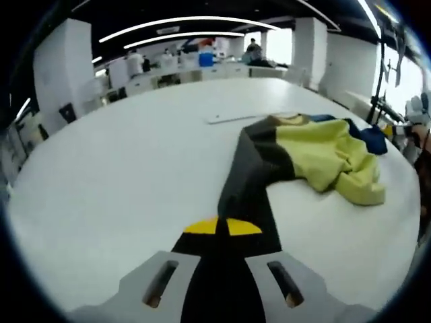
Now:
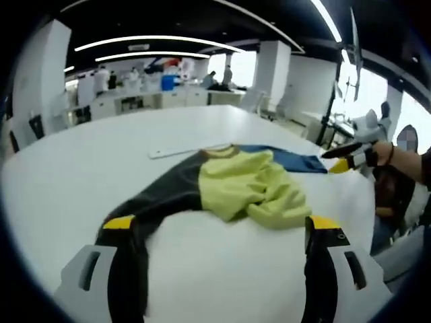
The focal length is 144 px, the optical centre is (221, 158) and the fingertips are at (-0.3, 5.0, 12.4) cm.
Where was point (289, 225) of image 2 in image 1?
[372, 201]
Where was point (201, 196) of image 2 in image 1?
[293, 163]
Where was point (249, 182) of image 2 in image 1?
[333, 149]
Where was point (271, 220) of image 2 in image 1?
[360, 193]
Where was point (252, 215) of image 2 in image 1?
[339, 187]
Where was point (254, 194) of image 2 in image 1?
[344, 162]
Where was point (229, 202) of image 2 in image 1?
[325, 170]
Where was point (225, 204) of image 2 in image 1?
[323, 170]
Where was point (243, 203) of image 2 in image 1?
[337, 170]
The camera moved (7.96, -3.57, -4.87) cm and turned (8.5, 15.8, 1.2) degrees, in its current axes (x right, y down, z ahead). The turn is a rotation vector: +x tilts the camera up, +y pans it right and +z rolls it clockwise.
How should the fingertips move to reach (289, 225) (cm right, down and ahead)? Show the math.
Same point in image 1: (372, 201)
Lens distortion: too large to triangulate
Estimated depth ~ 22.6 cm
Right of the camera ~ 12.9 cm
Down from the camera ~ 12.5 cm
From the fingertips = (right, down, depth) - fingertips = (12.9, 12.5, 22.6) - (-0.3, 5.0, 12.4) = (13.2, 7.5, 10.2) cm
Between the fingers? no
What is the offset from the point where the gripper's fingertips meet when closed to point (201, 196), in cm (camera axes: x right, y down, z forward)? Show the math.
Same point in image 1: (293, 163)
Lens distortion: too large to triangulate
Estimated depth ~ 25.6 cm
Right of the camera ~ -3.6 cm
Down from the camera ~ 7.0 cm
From the fingertips = (right, down, depth) - fingertips = (-3.6, 7.0, 25.6) - (-0.3, 5.0, 12.4) = (-3.3, 2.0, 13.2) cm
Between the fingers? no
